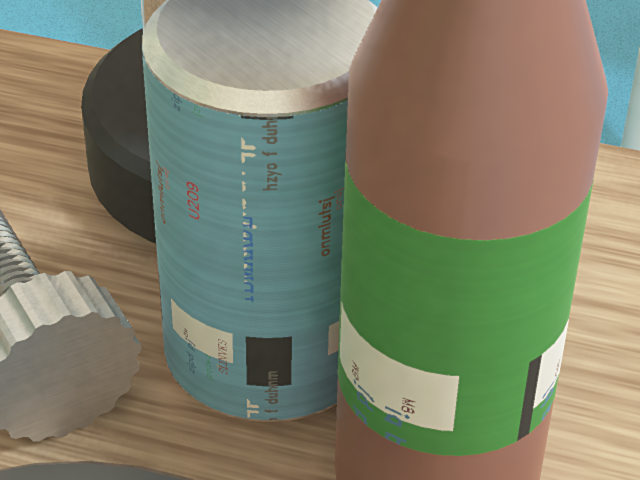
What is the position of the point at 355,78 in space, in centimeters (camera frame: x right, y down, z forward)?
(0.8, -3.7, 34.5)

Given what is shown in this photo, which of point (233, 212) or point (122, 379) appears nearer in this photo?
point (233, 212)

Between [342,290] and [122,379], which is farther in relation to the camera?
[122,379]

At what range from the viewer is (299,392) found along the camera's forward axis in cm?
44.1

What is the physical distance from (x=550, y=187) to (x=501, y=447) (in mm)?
87

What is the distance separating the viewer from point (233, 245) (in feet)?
1.321

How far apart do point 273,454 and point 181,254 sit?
6.9 cm

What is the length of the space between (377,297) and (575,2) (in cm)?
8.8

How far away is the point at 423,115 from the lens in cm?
32.8

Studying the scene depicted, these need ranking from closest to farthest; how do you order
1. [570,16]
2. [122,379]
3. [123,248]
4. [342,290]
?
[570,16], [342,290], [122,379], [123,248]

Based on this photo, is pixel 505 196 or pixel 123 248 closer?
pixel 505 196

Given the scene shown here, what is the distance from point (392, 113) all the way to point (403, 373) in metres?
0.076

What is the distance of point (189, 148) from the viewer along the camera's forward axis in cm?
38.8

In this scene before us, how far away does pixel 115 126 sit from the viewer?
19.81 inches

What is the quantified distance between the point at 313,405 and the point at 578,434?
0.262 ft

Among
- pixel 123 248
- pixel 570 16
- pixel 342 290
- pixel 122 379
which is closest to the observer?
pixel 570 16

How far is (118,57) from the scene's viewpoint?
53.3 centimetres

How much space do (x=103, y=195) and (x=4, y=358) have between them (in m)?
0.111

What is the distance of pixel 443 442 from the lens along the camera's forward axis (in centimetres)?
38.9

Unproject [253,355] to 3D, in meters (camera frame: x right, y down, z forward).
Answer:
(-0.019, 0.033, 0.429)

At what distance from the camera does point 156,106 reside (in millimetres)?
391

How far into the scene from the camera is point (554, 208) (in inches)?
13.54

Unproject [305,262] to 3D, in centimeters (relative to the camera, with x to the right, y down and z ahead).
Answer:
(-0.4, 0.6, 40.8)
